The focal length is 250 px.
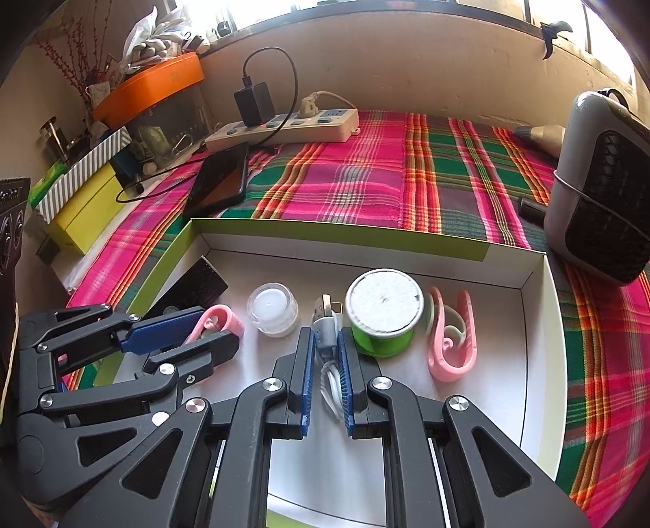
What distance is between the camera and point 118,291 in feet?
0.65

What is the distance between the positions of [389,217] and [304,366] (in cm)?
13.4

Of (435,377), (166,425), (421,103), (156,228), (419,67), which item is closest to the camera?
(166,425)

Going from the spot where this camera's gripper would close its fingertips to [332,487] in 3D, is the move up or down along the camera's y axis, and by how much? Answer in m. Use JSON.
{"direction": "down", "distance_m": 0.063}

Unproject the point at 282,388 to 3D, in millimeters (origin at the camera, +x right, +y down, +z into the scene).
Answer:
(-14, 39, 77)

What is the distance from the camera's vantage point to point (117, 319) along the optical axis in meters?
0.10

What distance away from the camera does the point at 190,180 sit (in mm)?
312

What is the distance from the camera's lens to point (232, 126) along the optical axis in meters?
0.37

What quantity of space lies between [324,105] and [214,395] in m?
0.42

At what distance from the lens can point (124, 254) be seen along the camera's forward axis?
0.23 metres

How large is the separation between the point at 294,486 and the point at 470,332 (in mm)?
112

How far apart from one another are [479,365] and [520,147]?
1.087 feet

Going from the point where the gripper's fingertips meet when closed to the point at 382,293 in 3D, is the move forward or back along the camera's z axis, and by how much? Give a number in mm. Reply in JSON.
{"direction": "back", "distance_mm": 22}

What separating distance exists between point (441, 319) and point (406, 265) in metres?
0.04

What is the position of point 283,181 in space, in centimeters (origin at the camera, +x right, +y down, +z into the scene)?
(-4.1, -9.4, 24.4)

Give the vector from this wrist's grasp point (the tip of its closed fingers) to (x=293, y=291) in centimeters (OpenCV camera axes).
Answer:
(-2.0, -2.5, 2.6)

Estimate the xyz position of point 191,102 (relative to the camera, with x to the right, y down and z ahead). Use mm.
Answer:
(-286, -369, 394)

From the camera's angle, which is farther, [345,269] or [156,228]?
[156,228]

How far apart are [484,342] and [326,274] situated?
0.10 metres

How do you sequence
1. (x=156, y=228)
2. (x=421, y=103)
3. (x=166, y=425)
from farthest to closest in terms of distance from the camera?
(x=421, y=103), (x=156, y=228), (x=166, y=425)

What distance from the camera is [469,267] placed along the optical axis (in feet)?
0.41

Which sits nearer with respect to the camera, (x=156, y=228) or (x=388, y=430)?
(x=388, y=430)

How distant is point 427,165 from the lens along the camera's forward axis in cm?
22.6

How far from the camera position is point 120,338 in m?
0.10

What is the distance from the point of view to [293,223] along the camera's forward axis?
0.14m

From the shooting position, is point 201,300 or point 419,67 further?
point 419,67

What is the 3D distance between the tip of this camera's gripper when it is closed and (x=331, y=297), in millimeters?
29
